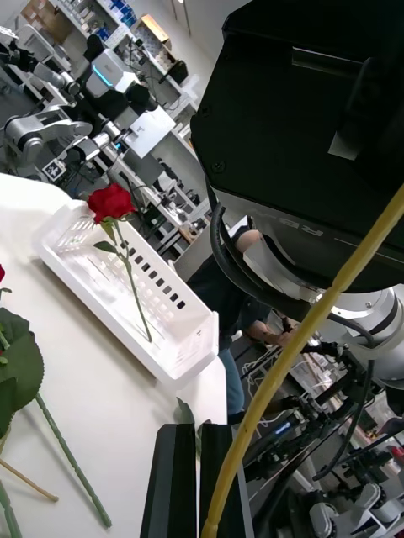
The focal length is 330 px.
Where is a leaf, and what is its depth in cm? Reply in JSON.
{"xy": [24, 359], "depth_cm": 29.5}
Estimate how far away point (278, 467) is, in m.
1.07
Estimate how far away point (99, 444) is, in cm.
38.8
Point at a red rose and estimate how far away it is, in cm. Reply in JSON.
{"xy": [114, 200], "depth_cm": 59.5}
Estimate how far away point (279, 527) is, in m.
1.95
